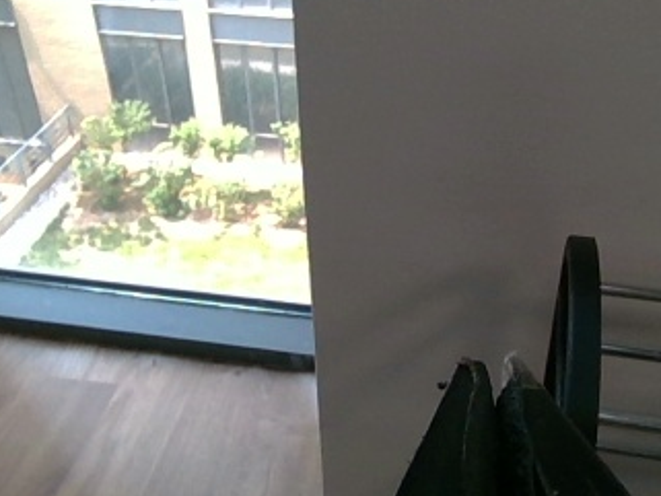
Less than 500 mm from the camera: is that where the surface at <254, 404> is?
No

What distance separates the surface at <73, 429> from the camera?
Approx. 1184 mm

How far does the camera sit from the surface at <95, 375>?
Approx. 1271 mm

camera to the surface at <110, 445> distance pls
Approx. 1154 mm

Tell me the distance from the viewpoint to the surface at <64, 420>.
Approx. 1196 mm

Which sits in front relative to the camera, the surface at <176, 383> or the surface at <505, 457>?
The surface at <505, 457>

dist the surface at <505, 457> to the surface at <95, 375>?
Approx. 1254 mm

